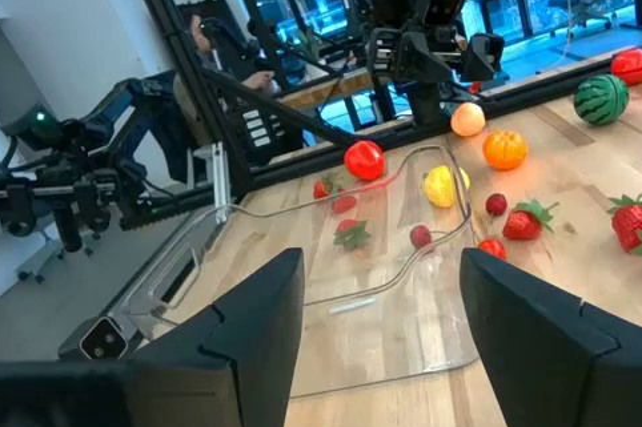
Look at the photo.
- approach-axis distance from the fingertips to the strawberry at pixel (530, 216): 26.1 centimeters.
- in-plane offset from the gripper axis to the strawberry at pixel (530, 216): 15.1 centimeters to the right; 10.0 centimeters down.
